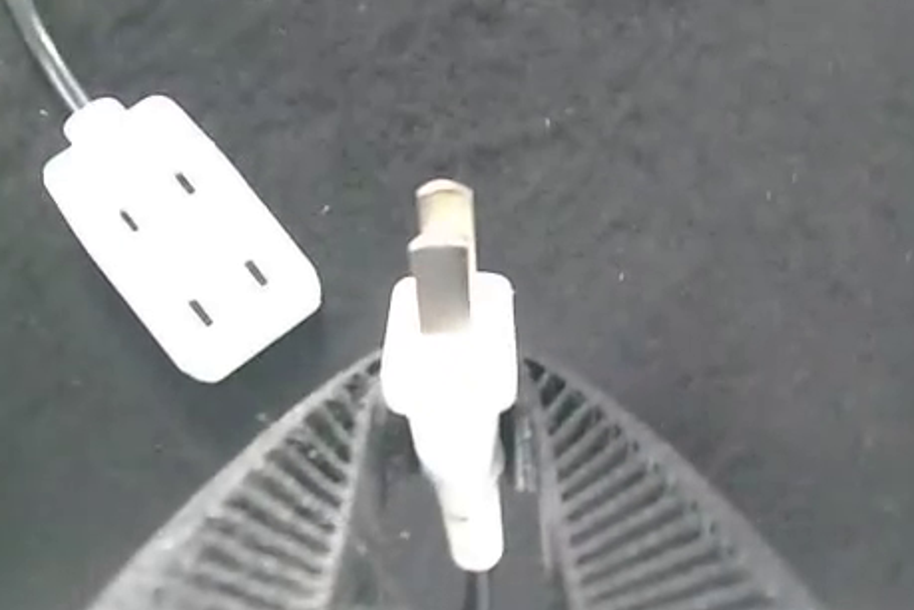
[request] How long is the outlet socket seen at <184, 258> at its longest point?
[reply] 0.059 meters
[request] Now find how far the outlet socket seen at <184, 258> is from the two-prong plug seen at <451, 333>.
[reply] 0.079 meters
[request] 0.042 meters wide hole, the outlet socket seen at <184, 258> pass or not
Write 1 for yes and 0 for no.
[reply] 1
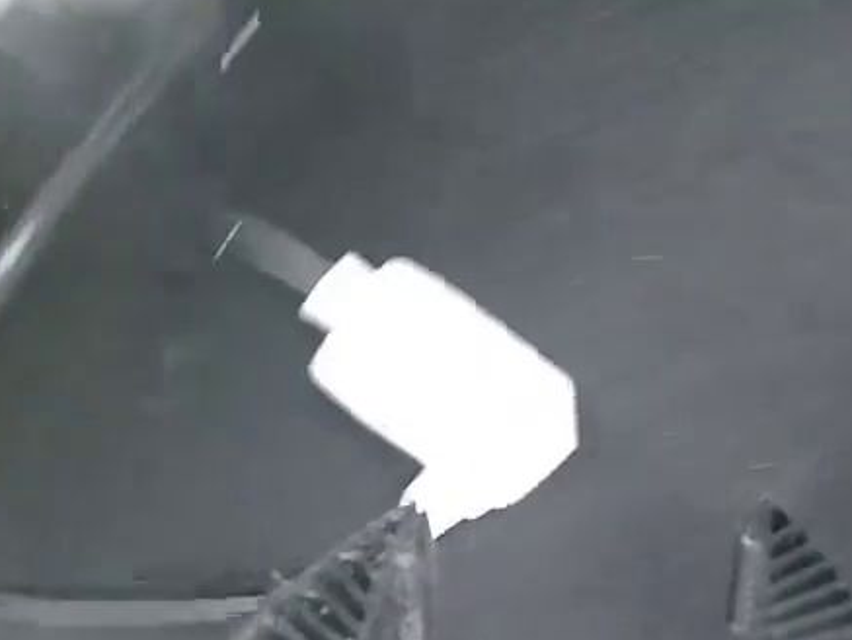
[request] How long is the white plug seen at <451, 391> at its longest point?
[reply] 0.066 meters
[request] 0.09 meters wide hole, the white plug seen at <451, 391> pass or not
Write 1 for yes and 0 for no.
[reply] 1
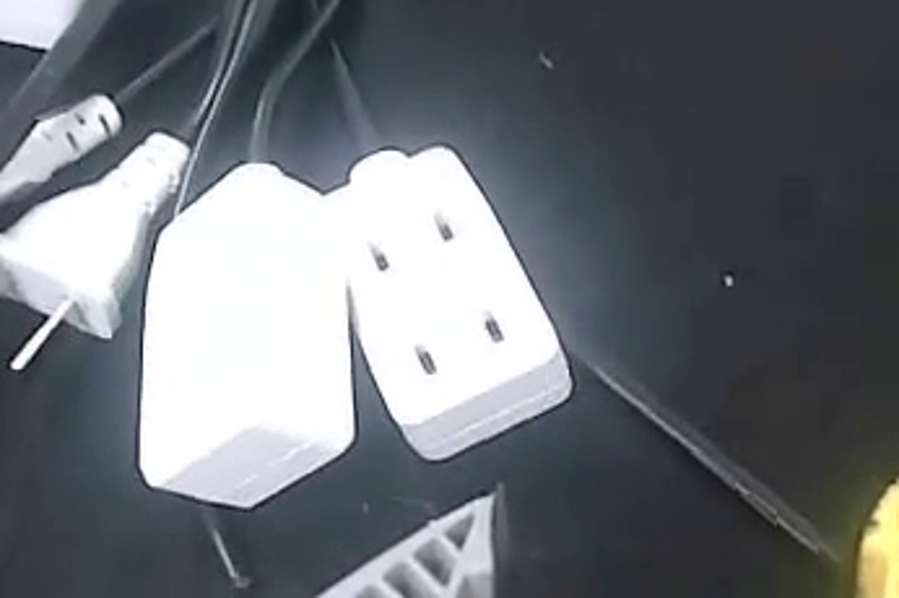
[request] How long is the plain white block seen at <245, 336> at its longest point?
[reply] 0.060 meters
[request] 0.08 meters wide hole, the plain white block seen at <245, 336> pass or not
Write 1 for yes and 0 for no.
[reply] 1
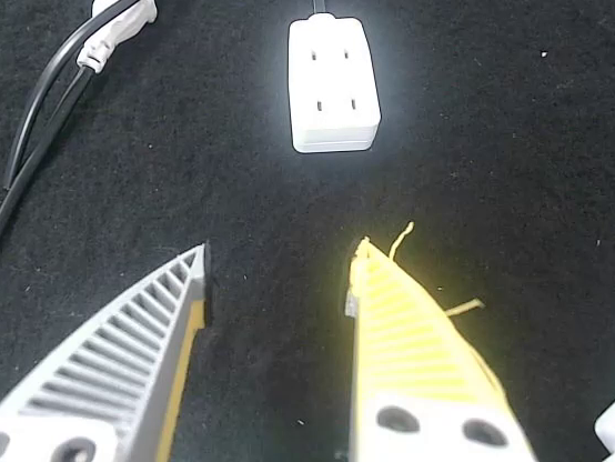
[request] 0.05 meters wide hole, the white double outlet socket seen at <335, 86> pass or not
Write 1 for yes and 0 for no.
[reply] 1
